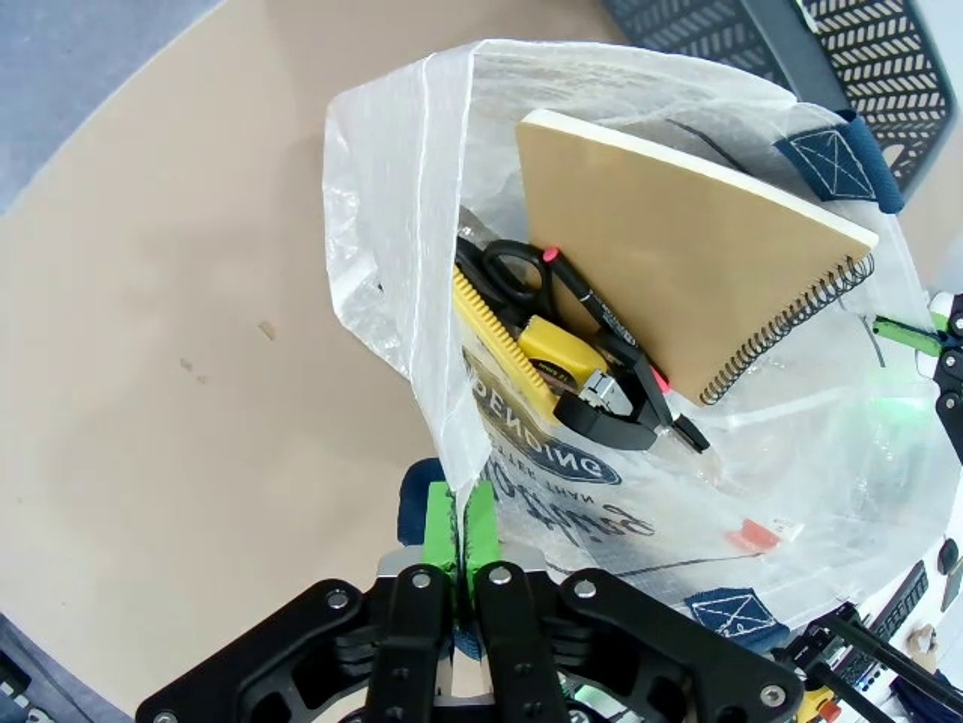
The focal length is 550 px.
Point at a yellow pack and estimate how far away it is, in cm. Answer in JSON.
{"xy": [554, 345], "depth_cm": 26.9}
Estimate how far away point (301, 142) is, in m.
0.306
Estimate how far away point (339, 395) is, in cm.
35.1
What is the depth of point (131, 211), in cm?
28.5
